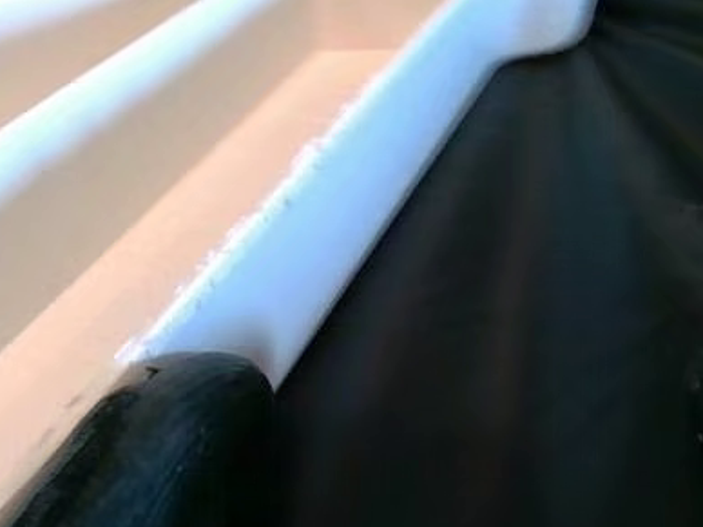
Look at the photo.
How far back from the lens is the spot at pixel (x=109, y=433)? roughly 0.068 meters
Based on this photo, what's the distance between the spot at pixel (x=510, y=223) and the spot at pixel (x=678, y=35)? roughly 0.122 meters
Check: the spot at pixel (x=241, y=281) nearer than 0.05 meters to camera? no
